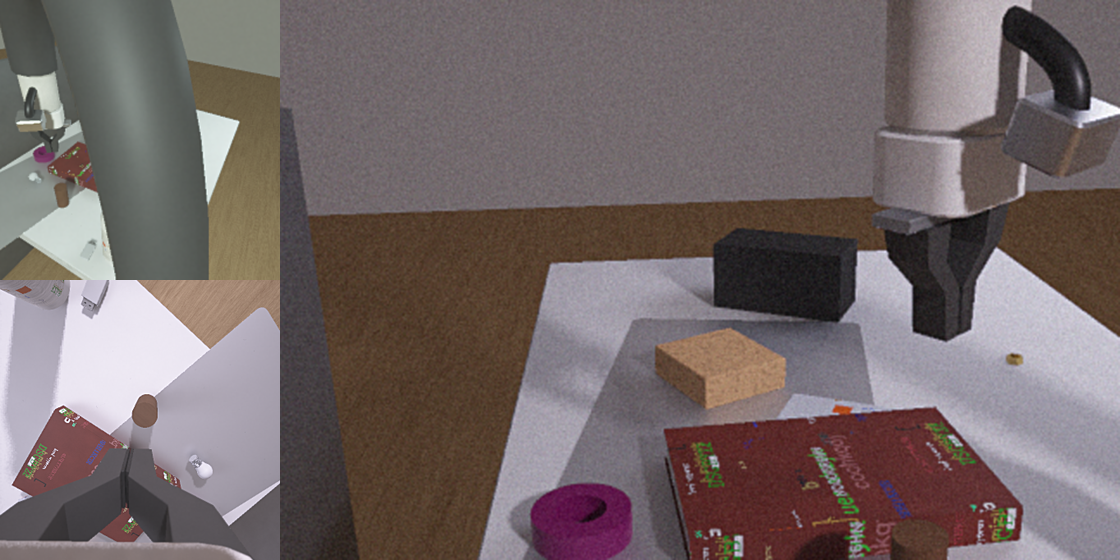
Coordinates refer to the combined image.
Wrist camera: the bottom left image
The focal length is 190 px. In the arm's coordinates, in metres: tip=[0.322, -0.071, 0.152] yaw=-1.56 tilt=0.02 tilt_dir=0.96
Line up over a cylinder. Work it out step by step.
Cylinder: pixel (145, 411)
Spot straight below the gripper: (143, 412)
Gap right in the image ≈ 0.003 m
Gap up in the image ≈ 0.000 m
Image right, in the arm's axes = (cos(yaw), sin(yaw)) = (cos(-1.56), sin(-1.56)) = (0.011, -1.000)
Image up, in the arm's axes = (-sin(yaw), cos(yaw)) = (1.000, 0.011)
Move = gap right × image right + gap up × image up = 0.003 × (0.011, -1.000) + 0.000 × (1.000, 0.011) = (0.000, -0.003) m
New position = tip + move = (0.322, -0.071) + (0.000, -0.003) = (0.322, -0.074) m
Distance to move = √(0.000² + (-0.003)²) = 0.003 m
Already lined up (within 0.02 m)? 0.003 < 0.02, so yes
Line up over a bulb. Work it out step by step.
Bulb: pixel (201, 467)
Spot straight below the gripper: (143, 412)
Gap right in the image ≈ 0.082 m
Gap up in the image ≈ -0.091 m
Image right, in the arm's axes = (cos(yaw), sin(yaw)) = (cos(-1.56), sin(-1.56)) = (0.011, -1.000)
Image up, in the arm's axes = (-sin(yaw), cos(yaw)) = (1.000, 0.011)
Move = gap right × image right + gap up × image up = 0.082 × (0.011, -1.000) + (-0.091) × (1.000, 0.011) = (-0.090, -0.083) m
New position = tip + move = (0.322, -0.071) + (-0.090, -0.083) = (0.232, -0.154) m
Distance to move = √((-0.090)² + (-0.083)²) = 0.122 m
Already lined up (within 0.02 m)? 0.122 ≥ 0.02, so no
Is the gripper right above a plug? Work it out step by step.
Plug: pixel (93, 289)
Spot straight below the gripper: (143, 412)
Gap right in the image ≈ -0.061 m
Gap up in the image ≈ 0.131 m
Image right, in the arm's axes = (cos(yaw), sin(yaw)) = (cos(-1.56), sin(-1.56)) = (0.011, -1.000)
Image up, in the arm's axes = (-sin(yaw), cos(yaw)) = (1.000, 0.011)
Move = gap right × image right + gap up × image up = -0.061 × (0.011, -1.000) + 0.131 × (1.000, 0.011) = (0.130, 0.062) m
New position = tip + move = (0.322, -0.071) + (0.130, 0.062) = (0.452, -0.009) m
Distance to move = √(0.130² + 0.062²) = 0.144 m
Lined up (within 0.02 m)? 0.144 ≥ 0.02, so no
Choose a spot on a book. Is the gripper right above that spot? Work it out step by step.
Book: pixel (75, 460)
Spot straight below the gripper: (143, 412)
Gap right in the image ≈ -0.097 m
Gap up in the image ≈ -0.081 m
Image right, in the arm's axes = (cos(yaw), sin(yaw)) = (cos(-1.56), sin(-1.56)) = (0.011, -1.000)
Image up, in the arm's axes = (-sin(yaw), cos(yaw)) = (1.000, 0.011)
Move = gap right × image right + gap up × image up = -0.097 × (0.011, -1.000) + (-0.081) × (1.000, 0.011) = (-0.082, 0.096) m
New position = tip + move = (0.322, -0.071) + (-0.082, 0.096) = (0.240, 0.025) m
Distance to move = √((-0.082)² + 0.096²) = 0.126 m
Lined up (within 0.02 m)? 0.126 ≥ 0.02, so no
